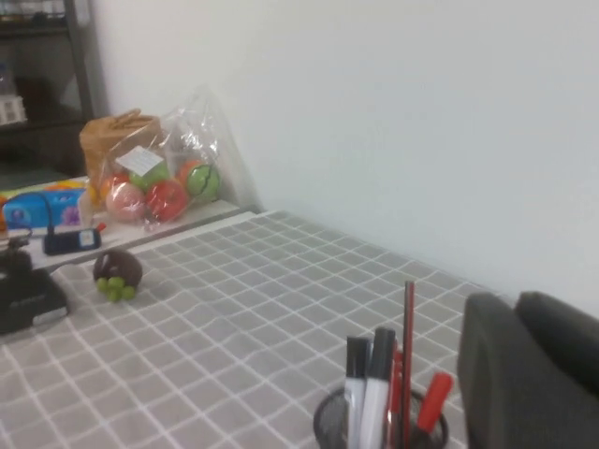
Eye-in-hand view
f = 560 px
Q: Tell me how far into the scene the spot at (121, 258) sits, measured from the camera. Use mm. Format: JSON
A: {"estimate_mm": 800}
Q: I need to know which is nearer the camera, the spot at (350, 168) or the spot at (571, 298). Format: JSON
A: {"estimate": "spot at (571, 298)"}
Q: Length of the straight line joining the spot at (118, 142) and the spot at (343, 159)? Use mm. Format: JSON
A: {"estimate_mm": 508}
Q: The spot at (118, 142) vs the spot at (343, 159): is the first one nearer the camera? Format: JSON
A: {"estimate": false}
Q: the depth at the spot at (444, 324)? Use mm. Format: JSON
A: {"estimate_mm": 721}
